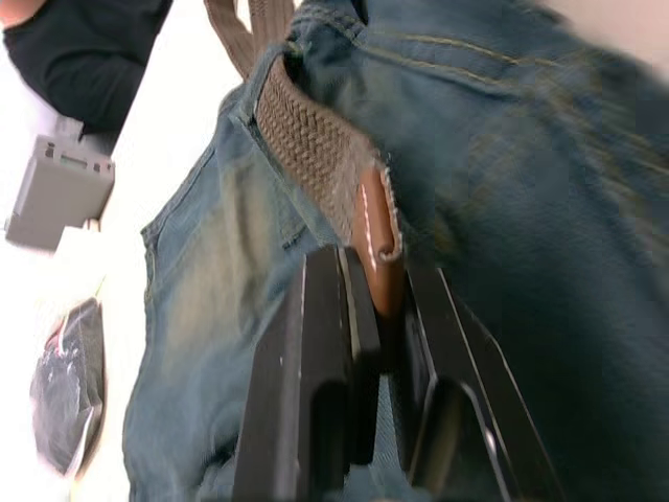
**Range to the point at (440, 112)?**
6.0 in

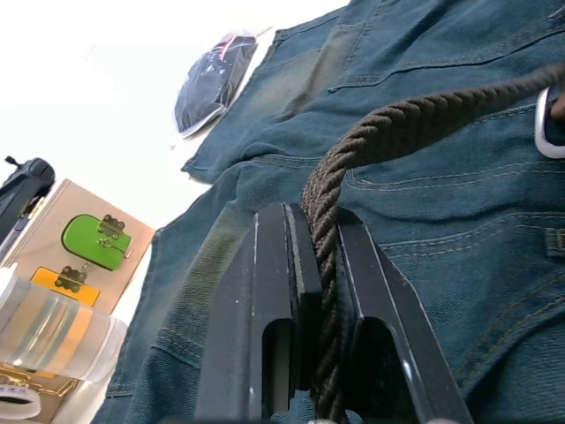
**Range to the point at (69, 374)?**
12.6 in

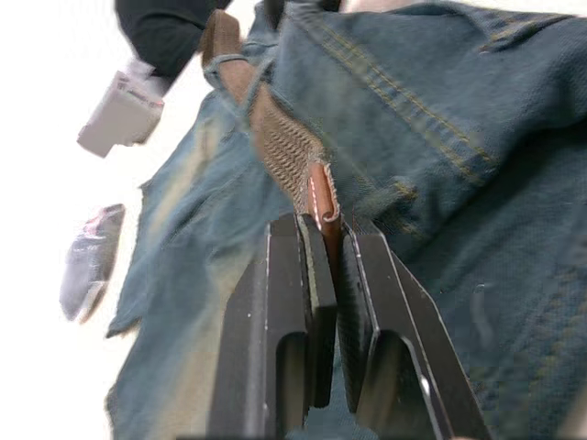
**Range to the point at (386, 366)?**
2.4 in

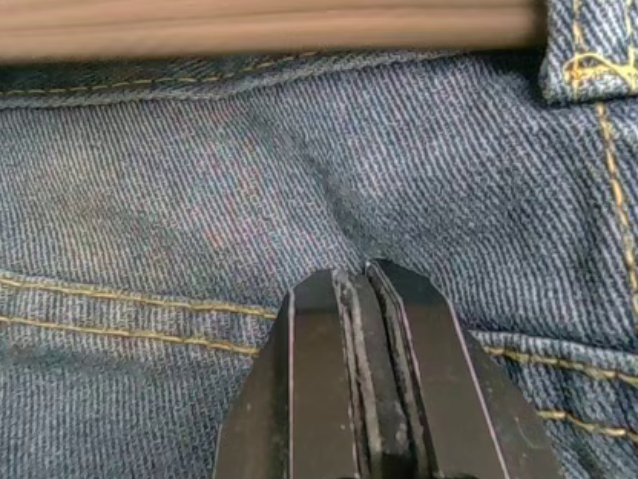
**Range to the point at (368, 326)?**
3.0 in

